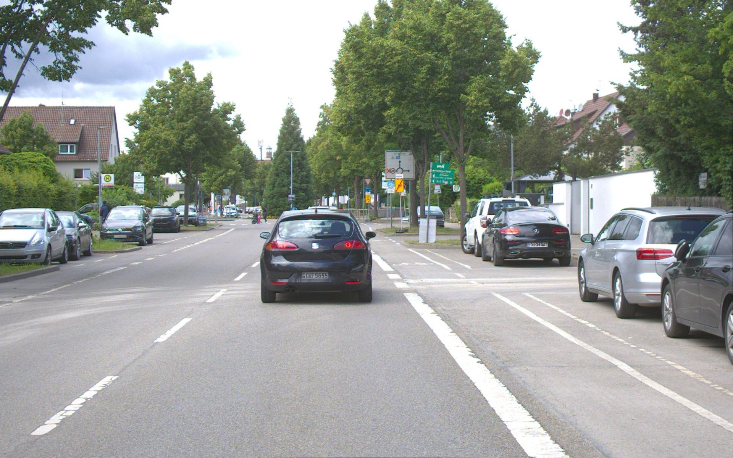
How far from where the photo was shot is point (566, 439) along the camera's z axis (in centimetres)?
868

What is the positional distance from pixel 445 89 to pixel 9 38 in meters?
18.3

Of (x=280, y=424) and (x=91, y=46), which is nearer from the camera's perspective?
(x=280, y=424)

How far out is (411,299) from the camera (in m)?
21.1

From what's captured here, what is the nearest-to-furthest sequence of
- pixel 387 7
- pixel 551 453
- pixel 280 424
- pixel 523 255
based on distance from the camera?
1. pixel 551 453
2. pixel 280 424
3. pixel 523 255
4. pixel 387 7

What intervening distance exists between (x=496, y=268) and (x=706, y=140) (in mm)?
5589

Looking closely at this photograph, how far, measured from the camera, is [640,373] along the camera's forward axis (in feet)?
39.4

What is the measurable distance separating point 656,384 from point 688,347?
10.1 ft

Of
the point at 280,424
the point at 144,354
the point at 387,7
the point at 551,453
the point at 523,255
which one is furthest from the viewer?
the point at 387,7

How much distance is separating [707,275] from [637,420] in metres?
4.56

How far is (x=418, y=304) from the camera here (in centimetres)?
1983

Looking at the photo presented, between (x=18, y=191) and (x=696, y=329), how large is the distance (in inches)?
1543

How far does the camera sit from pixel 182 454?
321 inches

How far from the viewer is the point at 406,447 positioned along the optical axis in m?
8.32

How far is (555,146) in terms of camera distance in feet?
203

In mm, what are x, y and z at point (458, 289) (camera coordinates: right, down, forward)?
(1687, 1148, 23325)

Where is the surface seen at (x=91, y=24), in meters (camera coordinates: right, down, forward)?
(-6.55, -4.76, 31.42)

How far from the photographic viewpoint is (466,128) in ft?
151

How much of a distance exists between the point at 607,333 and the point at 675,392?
4805mm

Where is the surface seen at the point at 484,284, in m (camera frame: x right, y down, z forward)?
(2.26, 1.12, 24.53)

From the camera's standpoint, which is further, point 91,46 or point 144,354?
point 91,46

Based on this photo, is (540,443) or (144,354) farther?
(144,354)

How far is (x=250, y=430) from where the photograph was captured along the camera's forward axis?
891cm
